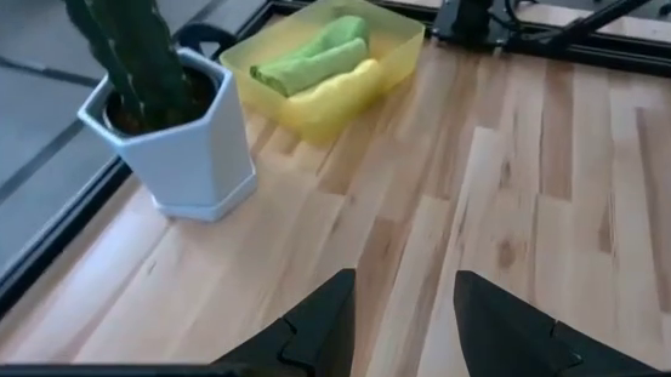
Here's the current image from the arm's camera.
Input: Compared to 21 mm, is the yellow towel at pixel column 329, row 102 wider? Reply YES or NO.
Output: YES.
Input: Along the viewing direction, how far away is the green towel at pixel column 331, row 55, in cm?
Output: The green towel at pixel column 331, row 55 sits about 56.3 cm away.
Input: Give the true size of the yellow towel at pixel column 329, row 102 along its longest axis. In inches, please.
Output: 6.0 in, roughly.
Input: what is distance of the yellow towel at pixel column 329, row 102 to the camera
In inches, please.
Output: Around 20.4 in.
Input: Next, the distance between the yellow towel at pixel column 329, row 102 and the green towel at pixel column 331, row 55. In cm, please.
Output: Close to 9.4 cm.
